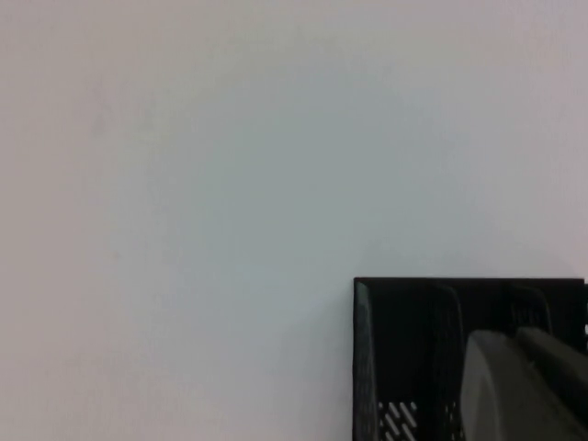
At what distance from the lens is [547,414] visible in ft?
0.26

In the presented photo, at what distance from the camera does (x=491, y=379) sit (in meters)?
0.09

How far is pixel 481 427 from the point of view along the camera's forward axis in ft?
0.32

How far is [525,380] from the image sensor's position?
0.09m

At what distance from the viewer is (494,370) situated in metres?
0.09
